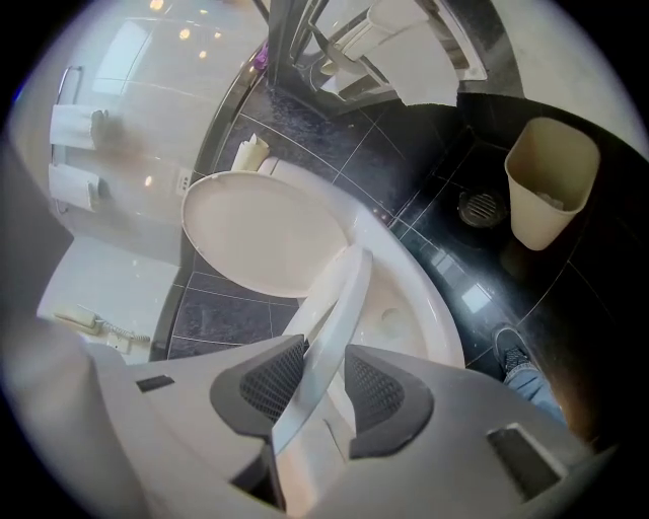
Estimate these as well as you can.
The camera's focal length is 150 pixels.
Operator: What's the distance to pixel x=328, y=183 from the camera position? Answer in centimetres.
Robot: 45.1
Operator: Pixel x=428, y=340 is how far from pixel x=328, y=183? Answer in centimetres.
Robot: 47.8
Operator: Pixel x=336, y=162 or pixel x=428, y=340: which one is farther away from the camera?
Robot: pixel x=336, y=162
Operator: How far is it from pixel x=407, y=148 over to pixel x=349, y=125? Answer in centimetres.
Robot: 28.7
Operator: Camera-to-pixel x=349, y=125 range? Answer in centimetres.
Robot: 42.8
